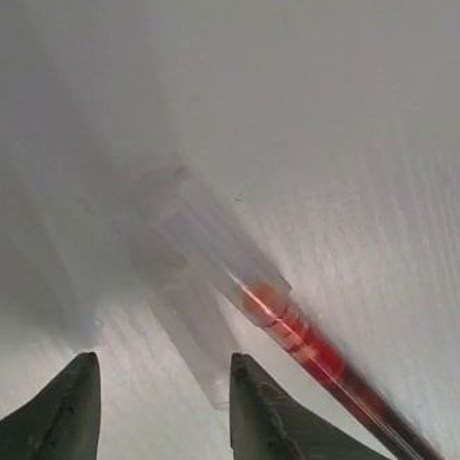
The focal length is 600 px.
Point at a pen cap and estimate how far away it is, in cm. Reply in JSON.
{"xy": [198, 223], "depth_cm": 14.5}
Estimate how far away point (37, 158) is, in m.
0.133
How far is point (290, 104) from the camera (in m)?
0.135
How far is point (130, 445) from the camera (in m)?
0.172
